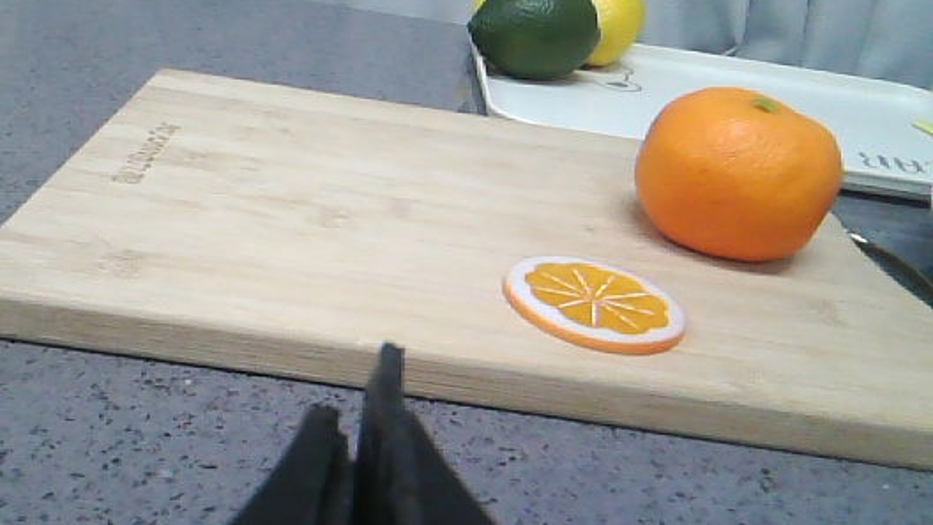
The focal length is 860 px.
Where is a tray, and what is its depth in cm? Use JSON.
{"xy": [617, 99], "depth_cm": 59.1}
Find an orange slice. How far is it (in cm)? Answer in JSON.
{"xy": [598, 304], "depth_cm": 28.1}
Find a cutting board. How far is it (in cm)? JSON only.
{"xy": [244, 225], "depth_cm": 30.7}
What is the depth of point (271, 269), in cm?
28.1
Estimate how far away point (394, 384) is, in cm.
12.6
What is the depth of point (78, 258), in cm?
27.0
